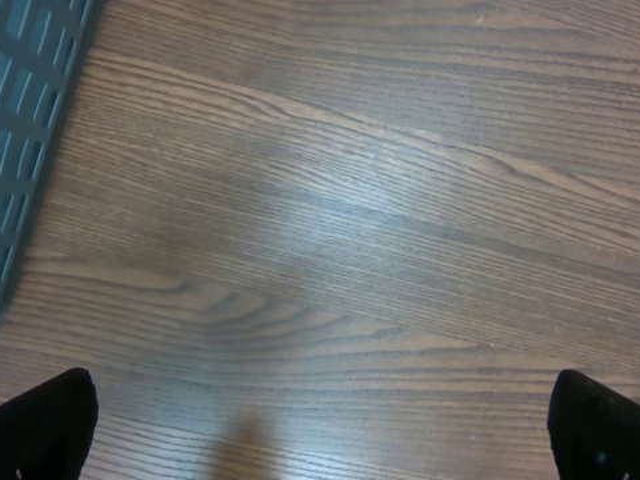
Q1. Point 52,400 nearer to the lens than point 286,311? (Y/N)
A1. Y

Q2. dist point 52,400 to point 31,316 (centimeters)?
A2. It comes to 31.0 cm.

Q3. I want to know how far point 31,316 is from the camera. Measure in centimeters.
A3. Approximately 33.3 cm.

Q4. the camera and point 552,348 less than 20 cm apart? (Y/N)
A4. N

